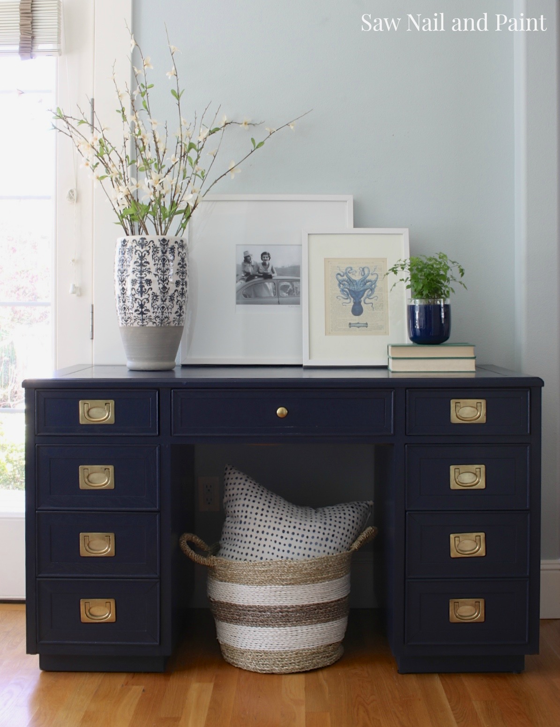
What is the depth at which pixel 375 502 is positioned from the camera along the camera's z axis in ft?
7.04

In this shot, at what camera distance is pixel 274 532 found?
72.2 inches

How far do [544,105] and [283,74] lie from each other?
0.85m

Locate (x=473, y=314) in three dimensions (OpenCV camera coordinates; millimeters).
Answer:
(648, -164, 2191)

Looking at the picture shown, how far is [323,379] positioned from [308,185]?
2.55 ft

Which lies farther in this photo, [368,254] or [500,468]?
[368,254]

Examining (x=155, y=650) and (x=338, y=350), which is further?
(x=338, y=350)

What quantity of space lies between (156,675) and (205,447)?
719 mm

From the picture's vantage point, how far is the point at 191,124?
2.15 meters

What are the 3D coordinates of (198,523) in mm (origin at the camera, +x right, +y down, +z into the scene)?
(-276, 542, 2225)

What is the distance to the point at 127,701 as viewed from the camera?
1648 mm

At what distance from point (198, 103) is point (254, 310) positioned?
0.70 meters

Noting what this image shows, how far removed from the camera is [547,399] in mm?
2158

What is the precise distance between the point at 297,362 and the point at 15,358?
0.99 metres

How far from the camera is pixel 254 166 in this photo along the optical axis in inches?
85.3

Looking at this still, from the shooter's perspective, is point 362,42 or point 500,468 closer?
point 500,468

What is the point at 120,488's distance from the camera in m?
1.74

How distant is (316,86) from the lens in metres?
2.15

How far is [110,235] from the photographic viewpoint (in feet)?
7.10

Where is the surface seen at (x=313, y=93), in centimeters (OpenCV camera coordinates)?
(11, -89, 215)

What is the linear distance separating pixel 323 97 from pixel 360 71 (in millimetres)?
148
